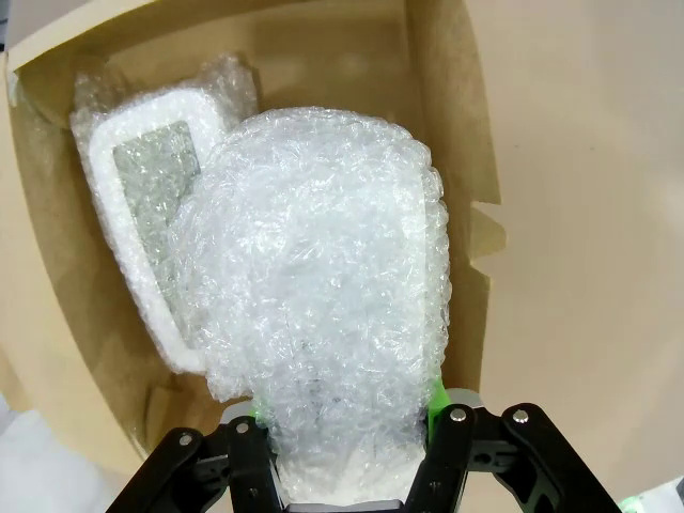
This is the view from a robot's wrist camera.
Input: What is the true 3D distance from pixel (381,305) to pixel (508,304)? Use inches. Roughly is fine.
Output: 7
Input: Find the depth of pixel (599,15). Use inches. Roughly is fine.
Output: 7
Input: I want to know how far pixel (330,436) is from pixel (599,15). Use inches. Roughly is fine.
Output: 11
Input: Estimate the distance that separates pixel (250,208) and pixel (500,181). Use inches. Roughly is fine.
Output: 7
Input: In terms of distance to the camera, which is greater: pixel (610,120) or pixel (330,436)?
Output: pixel (610,120)
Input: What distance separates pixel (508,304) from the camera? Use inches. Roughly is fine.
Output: 10
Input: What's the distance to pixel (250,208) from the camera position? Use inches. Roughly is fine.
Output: 4
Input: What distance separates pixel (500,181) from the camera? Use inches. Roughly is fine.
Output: 9
